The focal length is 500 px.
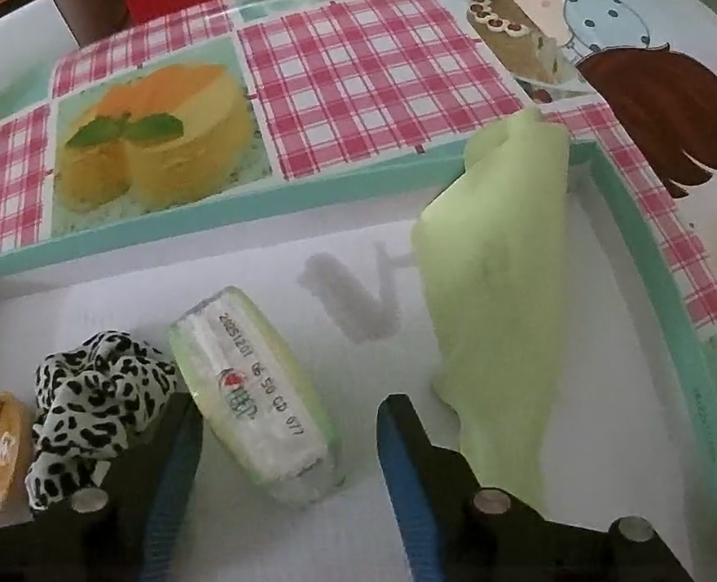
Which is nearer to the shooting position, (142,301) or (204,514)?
(204,514)

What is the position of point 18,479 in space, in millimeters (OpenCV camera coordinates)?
(-116, 68, 136)

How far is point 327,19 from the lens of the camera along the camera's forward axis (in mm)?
263

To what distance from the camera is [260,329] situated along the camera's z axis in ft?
0.380

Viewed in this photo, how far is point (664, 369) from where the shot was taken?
159mm

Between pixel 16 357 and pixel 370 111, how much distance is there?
20.0cm

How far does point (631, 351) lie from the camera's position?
6.74 inches

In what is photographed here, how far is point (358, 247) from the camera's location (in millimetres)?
195

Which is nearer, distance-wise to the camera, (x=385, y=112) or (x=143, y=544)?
(x=143, y=544)

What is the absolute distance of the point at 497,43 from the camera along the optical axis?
24.9cm

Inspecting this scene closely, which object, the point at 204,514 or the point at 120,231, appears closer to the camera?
the point at 204,514

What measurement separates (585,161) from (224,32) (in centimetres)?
21.5

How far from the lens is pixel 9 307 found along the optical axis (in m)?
0.191

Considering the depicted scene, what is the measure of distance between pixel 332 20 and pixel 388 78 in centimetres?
6.1

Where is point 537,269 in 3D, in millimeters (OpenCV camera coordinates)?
(61, -7, 162)

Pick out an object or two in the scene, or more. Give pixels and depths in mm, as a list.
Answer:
- green tissue pack [256,393]: 109 mm
- black-and-white spotted scrunchie [97,401]: 136 mm
- light green cloth [504,271]: 168 mm

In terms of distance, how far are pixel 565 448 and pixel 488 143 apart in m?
0.112

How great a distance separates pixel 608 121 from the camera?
8.74 inches
